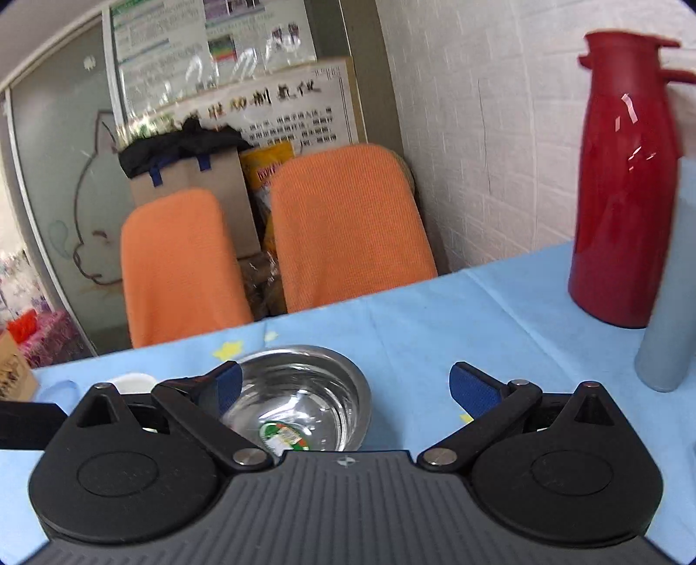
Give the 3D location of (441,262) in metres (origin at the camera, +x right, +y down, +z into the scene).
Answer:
(0.318, -0.070, 1.075)

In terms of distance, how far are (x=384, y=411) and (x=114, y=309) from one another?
1567mm

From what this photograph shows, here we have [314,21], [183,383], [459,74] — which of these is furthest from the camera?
[314,21]

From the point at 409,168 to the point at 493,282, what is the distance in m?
0.91

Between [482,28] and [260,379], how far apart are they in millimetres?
688

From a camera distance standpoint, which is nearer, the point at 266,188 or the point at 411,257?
the point at 411,257

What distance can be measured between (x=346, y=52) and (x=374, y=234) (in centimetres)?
74.6

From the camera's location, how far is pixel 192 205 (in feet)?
2.34

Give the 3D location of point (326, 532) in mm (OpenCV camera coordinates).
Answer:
(-3, 37, 38)

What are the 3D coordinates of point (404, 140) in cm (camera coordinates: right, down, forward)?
(21.0, -52.9, 111.3)

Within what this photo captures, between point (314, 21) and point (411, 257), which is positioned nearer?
point (411, 257)

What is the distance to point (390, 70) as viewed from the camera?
100.8 cm

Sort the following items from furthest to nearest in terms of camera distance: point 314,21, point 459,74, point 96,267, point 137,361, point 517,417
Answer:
1. point 96,267
2. point 314,21
3. point 459,74
4. point 137,361
5. point 517,417

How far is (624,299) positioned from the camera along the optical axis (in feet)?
0.76

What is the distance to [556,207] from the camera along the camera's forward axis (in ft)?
1.48

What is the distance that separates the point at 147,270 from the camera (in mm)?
735

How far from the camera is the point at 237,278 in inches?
29.32

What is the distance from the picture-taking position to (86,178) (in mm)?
1023

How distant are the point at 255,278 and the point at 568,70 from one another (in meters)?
0.97

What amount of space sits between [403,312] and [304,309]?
47.6cm

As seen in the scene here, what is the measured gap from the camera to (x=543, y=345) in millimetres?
253

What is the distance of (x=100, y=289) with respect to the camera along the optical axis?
123.3 centimetres
